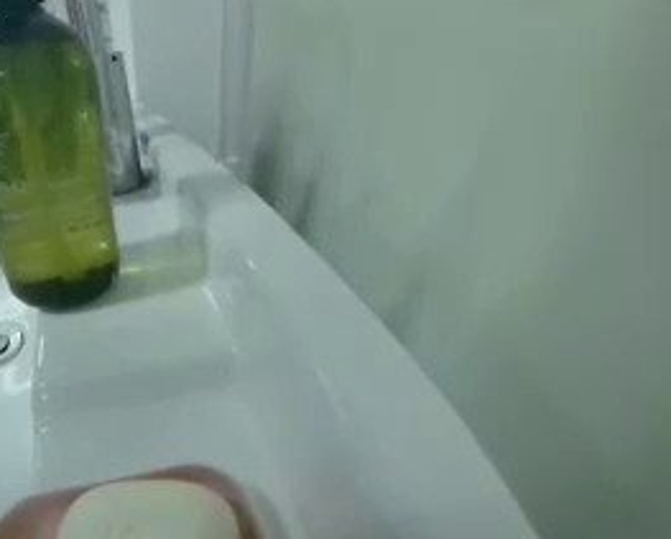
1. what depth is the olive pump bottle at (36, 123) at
From where the picture was taken, the olive pump bottle at (36, 123) is about 11.2 cm away.
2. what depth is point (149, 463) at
From where the picture was taken, point (149, 463) is about 10.6 cm away.
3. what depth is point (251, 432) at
From where the picture was taken, point (251, 432) is about 12.9 cm away.
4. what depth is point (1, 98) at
From where the picture was taken, point (1, 98) is about 10.4 cm away.
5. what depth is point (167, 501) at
From where the picture was taken, point (167, 501) is about 8.0 cm away.
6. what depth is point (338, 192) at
From where the picture was taken, point (338, 192) is about 44.0 cm away.
